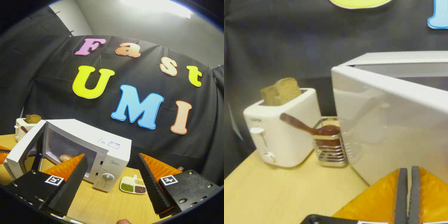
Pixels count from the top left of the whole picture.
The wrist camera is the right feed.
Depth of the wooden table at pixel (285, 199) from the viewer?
381 mm
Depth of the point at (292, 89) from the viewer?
547 mm
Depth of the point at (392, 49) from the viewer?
660 mm
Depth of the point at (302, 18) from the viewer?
679 mm
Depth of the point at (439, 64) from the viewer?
292 mm
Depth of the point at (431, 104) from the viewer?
134 mm
